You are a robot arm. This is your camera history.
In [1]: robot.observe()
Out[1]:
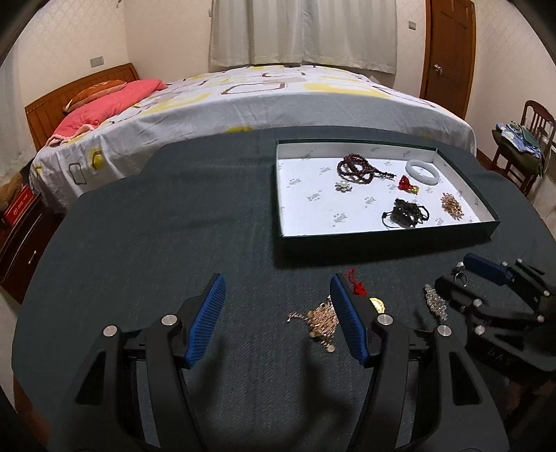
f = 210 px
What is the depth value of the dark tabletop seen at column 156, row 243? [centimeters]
That's 23.1 cm.
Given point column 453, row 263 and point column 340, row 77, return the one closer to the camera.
Closer: point column 453, row 263
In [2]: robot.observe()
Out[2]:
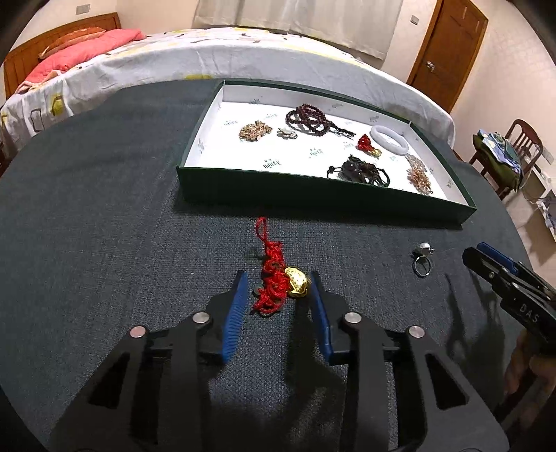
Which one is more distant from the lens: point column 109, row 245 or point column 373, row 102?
Point column 373, row 102 is further.
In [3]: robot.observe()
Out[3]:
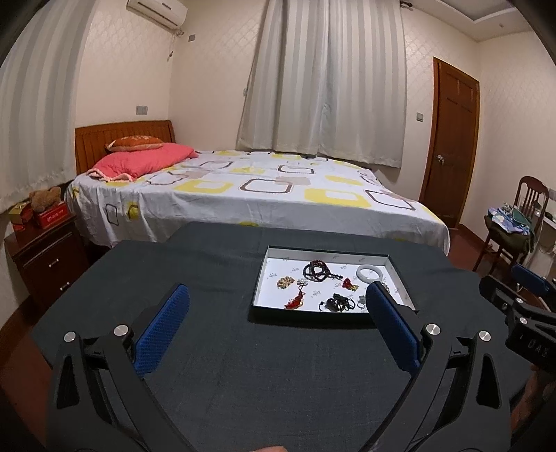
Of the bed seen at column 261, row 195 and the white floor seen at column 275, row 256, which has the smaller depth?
The white floor is closer.
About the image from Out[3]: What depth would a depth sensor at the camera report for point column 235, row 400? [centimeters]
I'd say 21.5 cm.
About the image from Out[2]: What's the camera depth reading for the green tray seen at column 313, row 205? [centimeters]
It's about 16.5 cm away.
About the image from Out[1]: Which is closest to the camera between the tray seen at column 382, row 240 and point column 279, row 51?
the tray seen at column 382, row 240
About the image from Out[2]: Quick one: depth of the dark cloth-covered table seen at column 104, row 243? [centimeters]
Depth: 11.9 cm.
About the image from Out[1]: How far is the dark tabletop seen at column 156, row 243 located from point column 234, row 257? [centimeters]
10.4 cm
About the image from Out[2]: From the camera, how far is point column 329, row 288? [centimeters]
The depth is 13.4 cm.
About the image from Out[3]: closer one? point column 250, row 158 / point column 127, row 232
Point column 127, row 232 sits closer.
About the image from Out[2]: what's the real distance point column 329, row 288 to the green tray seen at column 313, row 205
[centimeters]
6.5 cm or so.
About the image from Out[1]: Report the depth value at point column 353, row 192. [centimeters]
Depth: 28.1 cm.
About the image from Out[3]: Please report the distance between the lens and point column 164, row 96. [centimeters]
177.9 cm or so.
